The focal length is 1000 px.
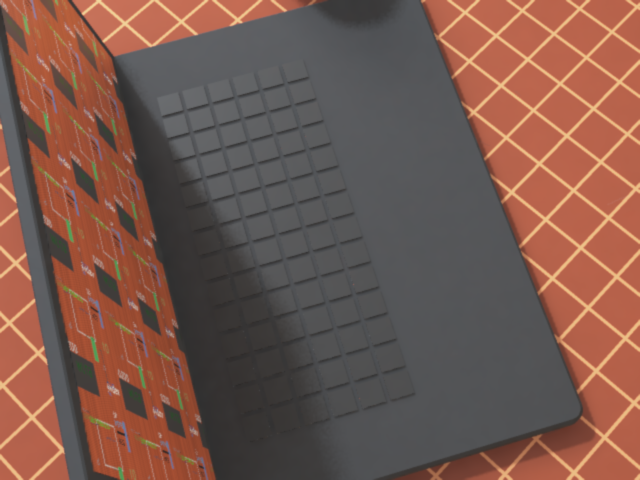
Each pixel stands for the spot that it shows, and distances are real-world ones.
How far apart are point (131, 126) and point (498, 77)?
27.3 cm

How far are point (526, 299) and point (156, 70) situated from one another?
31.7cm

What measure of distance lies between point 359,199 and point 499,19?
190mm

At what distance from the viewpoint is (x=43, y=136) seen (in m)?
0.517

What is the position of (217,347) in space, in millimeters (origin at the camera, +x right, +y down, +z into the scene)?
(-68, 71, 662)

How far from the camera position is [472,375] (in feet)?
2.131

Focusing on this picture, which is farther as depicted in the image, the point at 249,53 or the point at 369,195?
the point at 249,53

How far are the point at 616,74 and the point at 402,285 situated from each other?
0.236m

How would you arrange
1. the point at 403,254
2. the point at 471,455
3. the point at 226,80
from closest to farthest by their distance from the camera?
1. the point at 471,455
2. the point at 403,254
3. the point at 226,80

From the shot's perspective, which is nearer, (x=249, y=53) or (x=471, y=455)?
(x=471, y=455)

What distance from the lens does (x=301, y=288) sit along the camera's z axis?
2.214 feet

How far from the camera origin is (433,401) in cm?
64.4

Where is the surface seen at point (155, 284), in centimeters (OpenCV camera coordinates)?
(-10.5, 2.8, 64.0)

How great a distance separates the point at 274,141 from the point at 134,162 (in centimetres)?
10.0

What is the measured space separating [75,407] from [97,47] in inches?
13.69

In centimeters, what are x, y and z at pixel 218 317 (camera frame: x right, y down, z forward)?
(-6.8, 5.2, 66.9)

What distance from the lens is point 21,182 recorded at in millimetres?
473

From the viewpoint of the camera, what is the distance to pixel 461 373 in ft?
2.133

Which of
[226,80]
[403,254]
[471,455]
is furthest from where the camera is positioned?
[226,80]

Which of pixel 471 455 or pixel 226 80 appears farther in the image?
pixel 226 80

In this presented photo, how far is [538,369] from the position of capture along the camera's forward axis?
2.131 ft

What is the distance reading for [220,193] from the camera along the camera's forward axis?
2.309ft

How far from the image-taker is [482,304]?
26.28 inches
